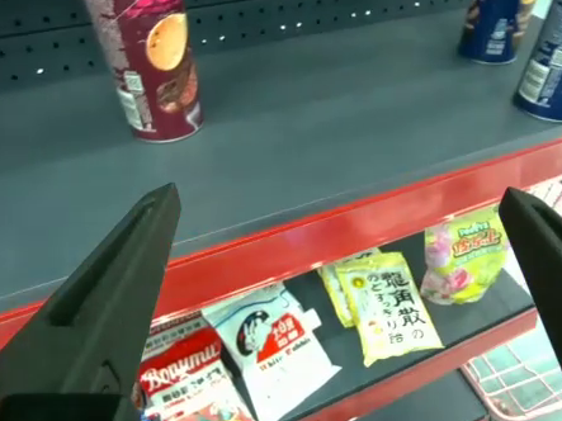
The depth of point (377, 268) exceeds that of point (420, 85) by 30.6 cm.
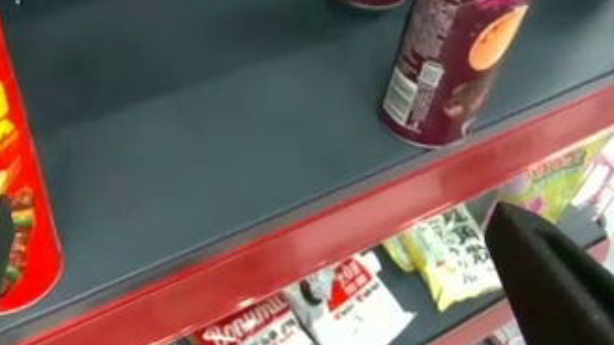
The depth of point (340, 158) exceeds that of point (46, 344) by 12.9 cm.
